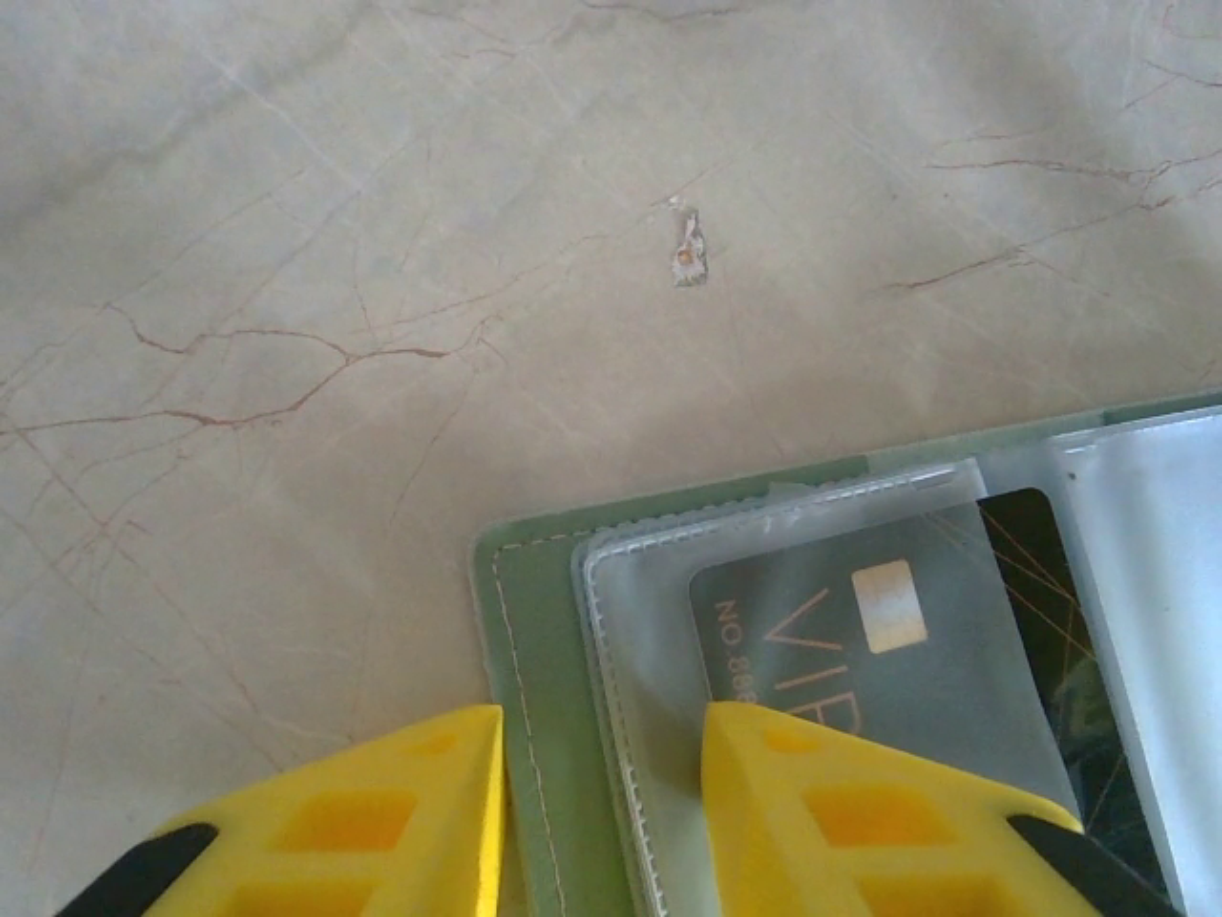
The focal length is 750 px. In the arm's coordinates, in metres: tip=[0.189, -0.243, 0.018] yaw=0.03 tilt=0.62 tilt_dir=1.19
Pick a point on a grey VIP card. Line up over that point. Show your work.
Grey VIP card: pixel (841, 640)
Where the gripper would land: (601, 740)
Offset right in the image: about 0.031 m
Offset up in the image: about 0.012 m
Image right, in the arm's axes = (cos(yaw), sin(yaw)) = (cos(0.03), sin(0.03)) = (1.000, 0.030)
Image up, in the arm's axes = (-sin(yaw), cos(yaw)) = (-0.030, 1.000)
Move = offset right * image right + offset up * image up = 0.031 * (1.000, 0.030) + 0.012 * (-0.030, 1.000) = (0.031, 0.013) m
Target = tip + move = (0.189, -0.243) + (0.031, 0.013) = (0.220, -0.230) m
Distance to move = sqrt(0.031^2 + 0.013^2) = 0.034 m
Lined up before moving (within 0.02 m)? 0.034 >= 0.02, so no
